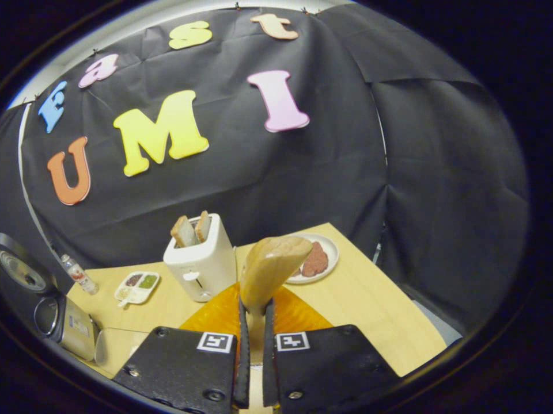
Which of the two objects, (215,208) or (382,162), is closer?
(215,208)

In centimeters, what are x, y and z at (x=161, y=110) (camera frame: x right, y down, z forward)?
(-41.9, -42.8, 50.6)

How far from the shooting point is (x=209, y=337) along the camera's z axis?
2.31 inches

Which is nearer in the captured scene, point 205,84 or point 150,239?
point 205,84

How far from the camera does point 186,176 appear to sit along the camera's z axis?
596 mm

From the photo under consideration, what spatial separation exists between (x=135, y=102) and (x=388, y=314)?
1.073 meters

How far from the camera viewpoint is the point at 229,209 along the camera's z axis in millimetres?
662

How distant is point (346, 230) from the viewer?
826 millimetres

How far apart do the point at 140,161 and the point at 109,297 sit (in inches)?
22.80

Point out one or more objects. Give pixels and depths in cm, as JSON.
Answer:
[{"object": "worktop", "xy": [371, 305], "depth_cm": 29.4}]

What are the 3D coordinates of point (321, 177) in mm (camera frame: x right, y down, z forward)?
(180, -130, 715)

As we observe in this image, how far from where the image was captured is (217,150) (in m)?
0.602

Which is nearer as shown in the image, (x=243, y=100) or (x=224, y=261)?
(x=224, y=261)

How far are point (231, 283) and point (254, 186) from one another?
39.8cm

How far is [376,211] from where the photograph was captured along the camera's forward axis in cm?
83.7

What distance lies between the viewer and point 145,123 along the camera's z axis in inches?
19.70

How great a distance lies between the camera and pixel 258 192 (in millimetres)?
672

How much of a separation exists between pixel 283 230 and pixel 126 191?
2.155 ft
